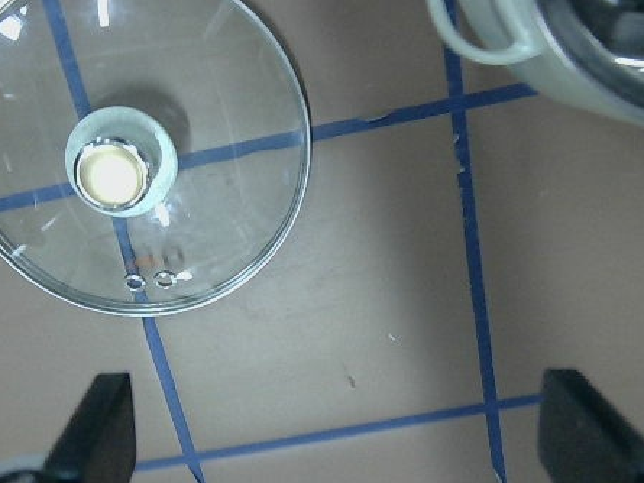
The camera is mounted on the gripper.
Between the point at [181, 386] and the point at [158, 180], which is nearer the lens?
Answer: The point at [158, 180].
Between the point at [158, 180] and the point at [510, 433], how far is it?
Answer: 33.6 centimetres.
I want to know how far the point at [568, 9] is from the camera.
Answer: 29.4 centimetres.
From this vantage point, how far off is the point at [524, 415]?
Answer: 53.3 centimetres.
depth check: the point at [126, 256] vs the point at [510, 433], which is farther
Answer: The point at [510, 433].
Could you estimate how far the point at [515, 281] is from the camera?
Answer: 49.0 centimetres.
